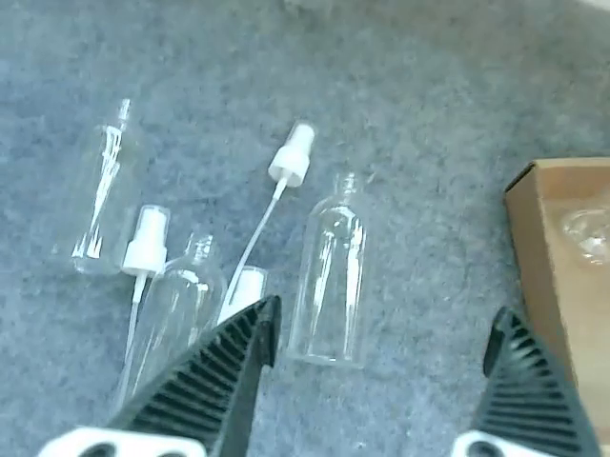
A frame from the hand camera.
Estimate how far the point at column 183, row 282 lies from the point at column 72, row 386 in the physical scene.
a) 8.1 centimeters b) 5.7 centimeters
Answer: a
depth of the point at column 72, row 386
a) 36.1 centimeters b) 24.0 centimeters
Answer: b
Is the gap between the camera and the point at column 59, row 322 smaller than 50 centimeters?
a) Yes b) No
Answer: a
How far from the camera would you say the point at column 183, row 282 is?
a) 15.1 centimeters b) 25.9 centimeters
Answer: b
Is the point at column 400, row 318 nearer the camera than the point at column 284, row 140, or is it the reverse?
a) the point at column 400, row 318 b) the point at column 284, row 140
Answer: a
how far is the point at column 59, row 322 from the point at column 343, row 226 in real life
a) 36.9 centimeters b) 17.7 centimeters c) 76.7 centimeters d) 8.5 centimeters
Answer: b
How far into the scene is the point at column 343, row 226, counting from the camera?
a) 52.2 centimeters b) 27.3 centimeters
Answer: b
